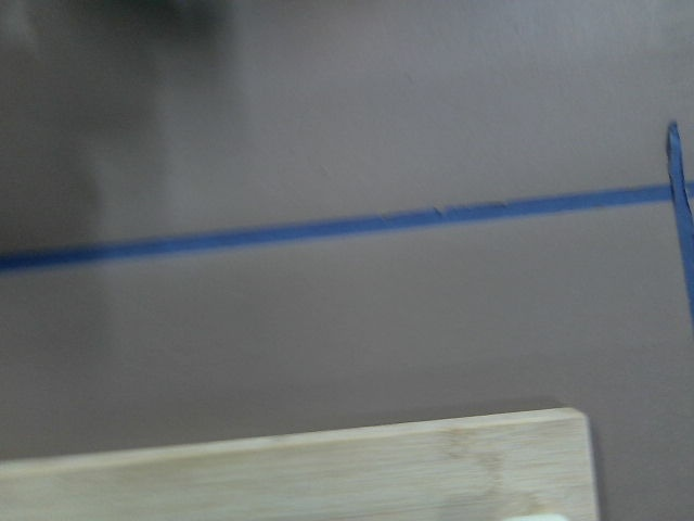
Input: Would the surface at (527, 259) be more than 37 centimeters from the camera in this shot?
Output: no
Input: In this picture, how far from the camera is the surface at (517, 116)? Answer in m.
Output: around 0.258 meters
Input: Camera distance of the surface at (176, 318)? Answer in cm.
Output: around 25.2 centimeters
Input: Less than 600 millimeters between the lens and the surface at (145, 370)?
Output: yes
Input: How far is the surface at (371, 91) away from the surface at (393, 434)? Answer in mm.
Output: around 167 millimeters
